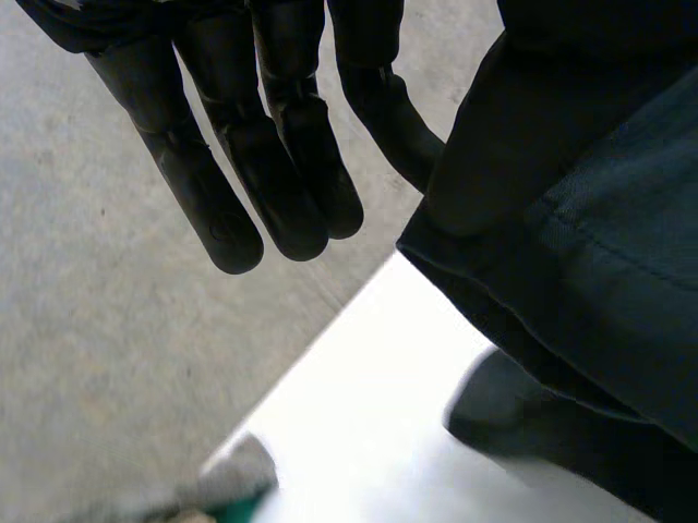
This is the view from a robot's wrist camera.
pixel [190, 289] depth estimate: 56.3 cm.
depth reading for pixel [321, 295]: 63.8 cm.
closest to lens, pixel [346, 460] or pixel [70, 110]: Pixel [346, 460].
pixel [354, 426] observed depth: 37.8 cm.
3D distance between pixel [70, 110] and pixel [190, 289]: 25.9 cm.
depth to pixel [346, 136]: 66.4 cm.
